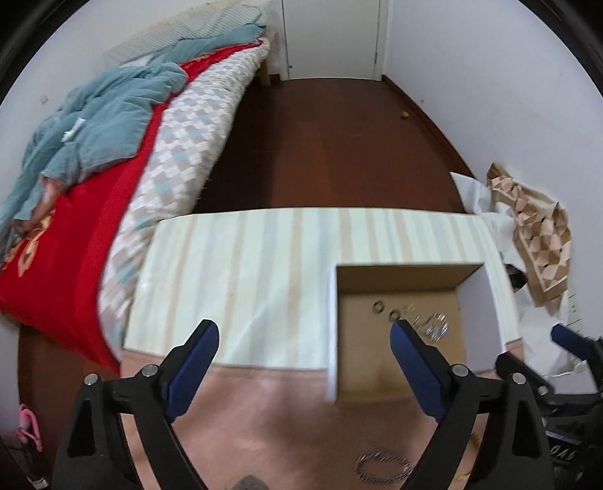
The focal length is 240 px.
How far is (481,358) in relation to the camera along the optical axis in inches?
7.15

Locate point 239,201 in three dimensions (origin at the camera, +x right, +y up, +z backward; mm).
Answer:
(-264, 189, -971)

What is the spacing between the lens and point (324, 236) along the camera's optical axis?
31.0cm

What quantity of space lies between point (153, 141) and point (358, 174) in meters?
0.863

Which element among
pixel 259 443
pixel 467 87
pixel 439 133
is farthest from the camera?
pixel 439 133

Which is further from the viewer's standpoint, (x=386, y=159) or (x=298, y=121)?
(x=298, y=121)

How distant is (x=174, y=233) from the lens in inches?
12.92

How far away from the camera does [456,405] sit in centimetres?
4.6

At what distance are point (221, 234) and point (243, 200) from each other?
27.10 inches

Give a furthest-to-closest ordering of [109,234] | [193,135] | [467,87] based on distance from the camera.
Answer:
[467,87] > [193,135] > [109,234]

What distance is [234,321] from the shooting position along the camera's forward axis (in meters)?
0.254

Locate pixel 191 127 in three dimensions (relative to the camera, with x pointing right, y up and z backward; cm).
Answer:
(-26.7, 29.1, -47.7)

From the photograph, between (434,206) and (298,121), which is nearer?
(434,206)

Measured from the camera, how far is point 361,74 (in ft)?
5.654

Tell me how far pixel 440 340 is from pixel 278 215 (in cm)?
27.4

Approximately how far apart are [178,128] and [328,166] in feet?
2.440

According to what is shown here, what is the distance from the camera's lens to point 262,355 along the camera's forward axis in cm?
23.3

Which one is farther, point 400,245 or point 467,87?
point 467,87

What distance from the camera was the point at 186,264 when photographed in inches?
11.74

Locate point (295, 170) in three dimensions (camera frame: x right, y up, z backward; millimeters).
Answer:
(-28, 350, -1061)

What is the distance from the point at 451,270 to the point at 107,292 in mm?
441

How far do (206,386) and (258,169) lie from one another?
1014mm

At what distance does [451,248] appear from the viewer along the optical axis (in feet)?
0.963
